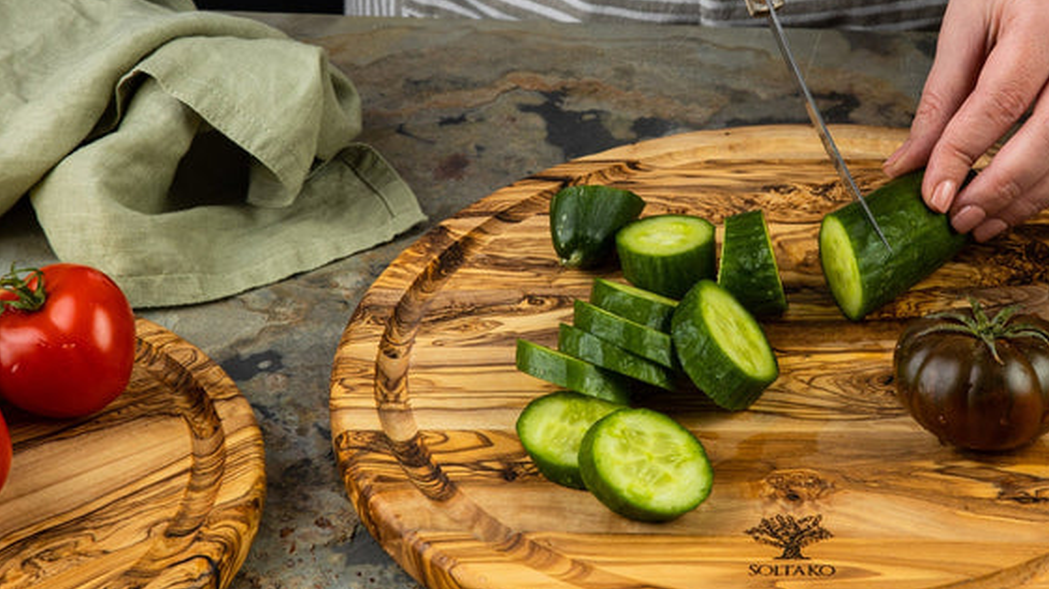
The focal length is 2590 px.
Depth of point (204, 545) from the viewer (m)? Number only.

0.909

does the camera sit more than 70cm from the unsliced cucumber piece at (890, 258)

yes

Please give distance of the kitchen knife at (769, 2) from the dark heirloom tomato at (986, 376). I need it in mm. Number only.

193

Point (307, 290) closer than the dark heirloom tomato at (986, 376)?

no

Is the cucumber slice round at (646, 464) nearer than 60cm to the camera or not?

no

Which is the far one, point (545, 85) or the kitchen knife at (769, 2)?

point (545, 85)

